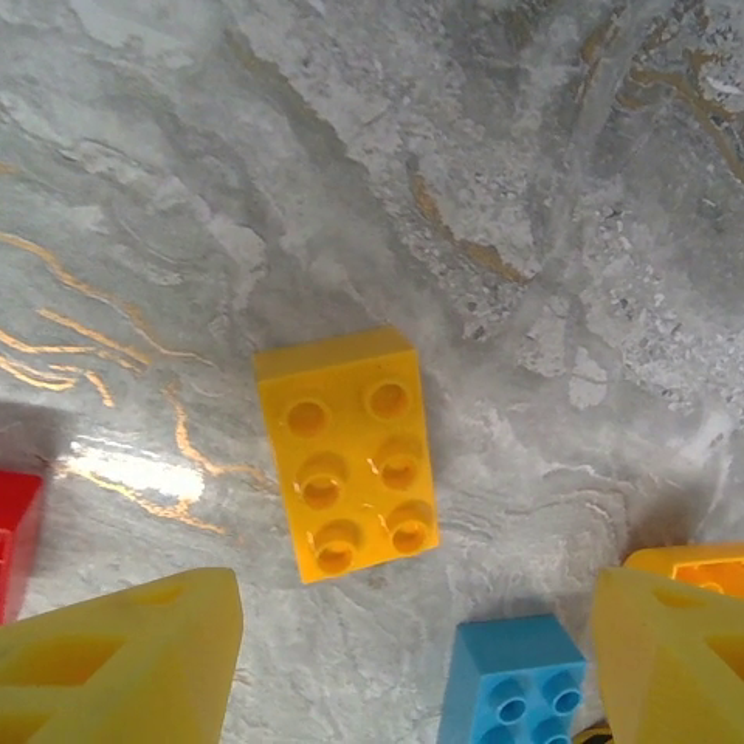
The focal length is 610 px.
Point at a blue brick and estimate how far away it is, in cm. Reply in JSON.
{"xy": [518, 670], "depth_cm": 15.9}
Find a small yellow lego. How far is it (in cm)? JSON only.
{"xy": [729, 569], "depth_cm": 16.4}
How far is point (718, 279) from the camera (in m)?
0.158
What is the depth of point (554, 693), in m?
0.159
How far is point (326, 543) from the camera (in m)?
0.124
